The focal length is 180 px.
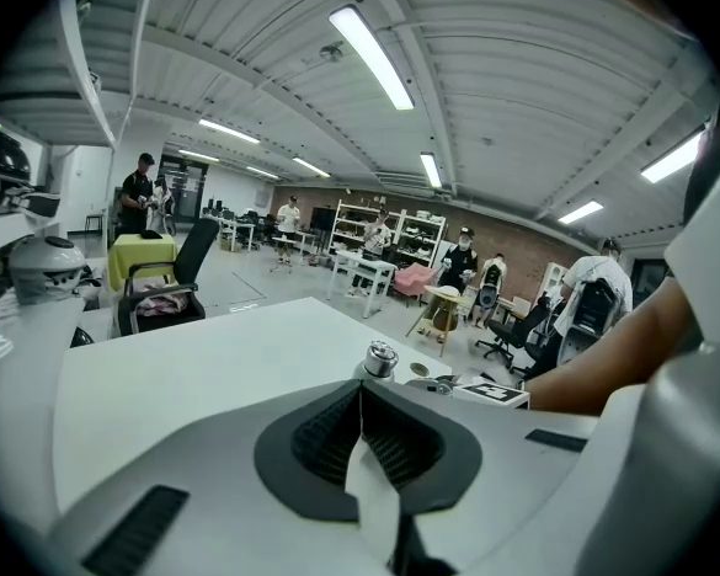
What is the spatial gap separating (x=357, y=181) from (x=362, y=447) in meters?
5.486

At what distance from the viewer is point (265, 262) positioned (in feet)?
12.924

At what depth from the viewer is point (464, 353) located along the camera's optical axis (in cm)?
226.1

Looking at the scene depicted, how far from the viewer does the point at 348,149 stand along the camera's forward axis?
3151mm

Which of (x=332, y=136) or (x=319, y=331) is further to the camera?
(x=332, y=136)

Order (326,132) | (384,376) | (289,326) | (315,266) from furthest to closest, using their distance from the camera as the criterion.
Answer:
(315,266) → (326,132) → (289,326) → (384,376)

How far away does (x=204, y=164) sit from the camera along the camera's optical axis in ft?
12.278

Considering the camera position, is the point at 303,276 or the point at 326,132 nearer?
the point at 326,132

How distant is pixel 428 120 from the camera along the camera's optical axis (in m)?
1.935

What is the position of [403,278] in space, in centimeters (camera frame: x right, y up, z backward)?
(89.9, 19.2, -382.5)

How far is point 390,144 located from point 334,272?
2.598 meters

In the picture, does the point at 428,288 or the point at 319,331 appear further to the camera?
the point at 428,288

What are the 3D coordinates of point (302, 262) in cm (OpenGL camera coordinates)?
(-153.6, 67.2, -478.9)

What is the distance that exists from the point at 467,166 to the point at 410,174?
1.457m

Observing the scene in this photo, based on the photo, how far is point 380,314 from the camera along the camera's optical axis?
2.902 metres

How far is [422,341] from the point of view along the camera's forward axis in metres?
2.357

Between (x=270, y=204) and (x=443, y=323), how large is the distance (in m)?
5.688

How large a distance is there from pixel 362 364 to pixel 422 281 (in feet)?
11.942

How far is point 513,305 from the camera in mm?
3504

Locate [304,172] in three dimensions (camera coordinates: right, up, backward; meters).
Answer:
(-1.616, 3.387, -4.827)

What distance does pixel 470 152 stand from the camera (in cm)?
230.4

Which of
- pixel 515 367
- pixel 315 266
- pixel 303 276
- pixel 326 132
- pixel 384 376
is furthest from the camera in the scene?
pixel 315 266

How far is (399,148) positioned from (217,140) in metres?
4.497
